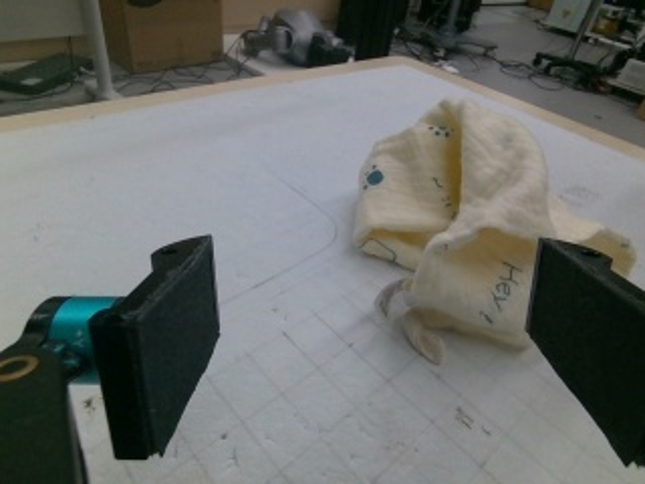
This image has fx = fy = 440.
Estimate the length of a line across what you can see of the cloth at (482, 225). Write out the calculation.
Real size: about 10.7 cm
Edge pixels: (385, 315), (545, 168)
Size in pixels = sqrt((545 - 385)^2 + (315 - 168)^2) = 217 px
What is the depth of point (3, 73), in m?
1.927
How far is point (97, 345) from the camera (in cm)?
6.6
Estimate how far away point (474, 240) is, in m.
0.193
